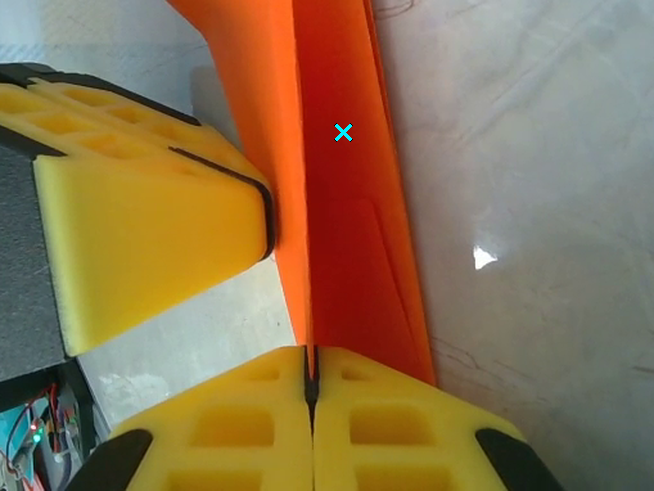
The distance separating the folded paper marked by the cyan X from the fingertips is 4 centimetres.
